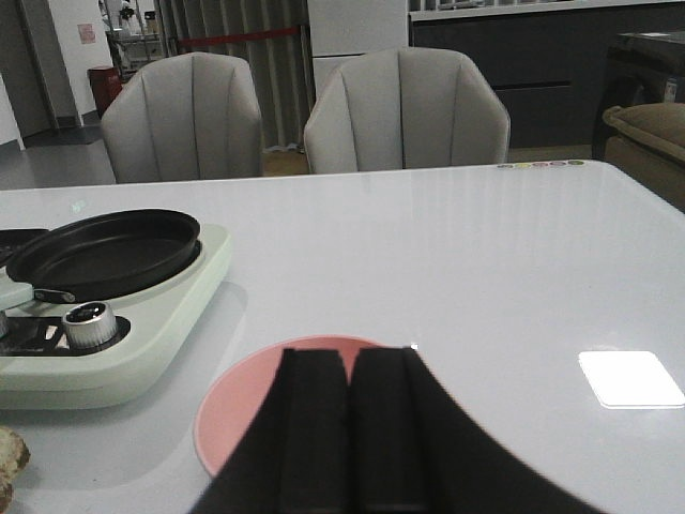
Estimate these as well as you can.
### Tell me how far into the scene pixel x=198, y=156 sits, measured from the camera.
1.696 meters

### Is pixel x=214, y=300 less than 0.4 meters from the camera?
No

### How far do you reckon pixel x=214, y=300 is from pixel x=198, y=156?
1.243 meters

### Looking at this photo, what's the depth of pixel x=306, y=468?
0.080 meters

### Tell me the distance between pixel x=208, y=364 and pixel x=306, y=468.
0.387 meters

